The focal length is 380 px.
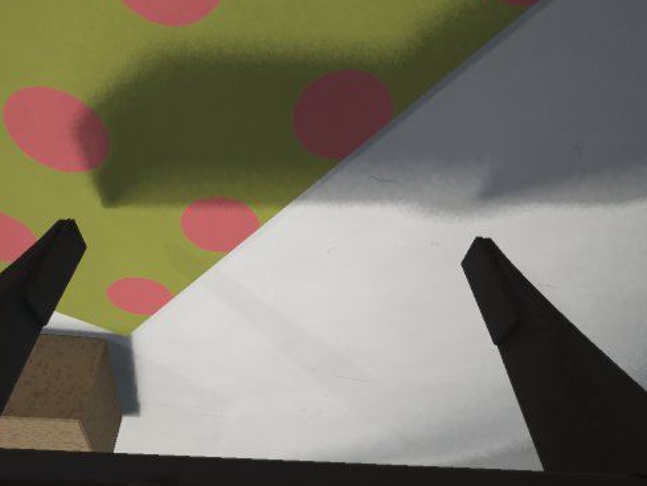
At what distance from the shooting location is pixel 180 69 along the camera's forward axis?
8.4cm

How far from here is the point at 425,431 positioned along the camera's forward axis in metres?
0.295

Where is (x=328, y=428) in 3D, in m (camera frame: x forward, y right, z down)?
(0.278, 0.001, 0.127)

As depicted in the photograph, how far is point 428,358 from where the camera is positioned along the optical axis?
0.209 metres

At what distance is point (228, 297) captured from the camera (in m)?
0.154

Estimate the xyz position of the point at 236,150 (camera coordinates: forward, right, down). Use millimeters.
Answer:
(102, -25, -26)

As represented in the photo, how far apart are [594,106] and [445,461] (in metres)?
0.334

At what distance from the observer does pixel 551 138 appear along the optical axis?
11.4cm

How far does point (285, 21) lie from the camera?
0.261ft

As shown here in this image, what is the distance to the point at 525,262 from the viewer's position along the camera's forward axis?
156 millimetres

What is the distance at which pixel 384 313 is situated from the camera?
17.4 cm

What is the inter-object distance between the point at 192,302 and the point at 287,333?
4.7 cm

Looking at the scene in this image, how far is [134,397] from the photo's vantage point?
0.717ft

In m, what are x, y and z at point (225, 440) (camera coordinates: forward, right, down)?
(0.283, -0.074, 0.142)
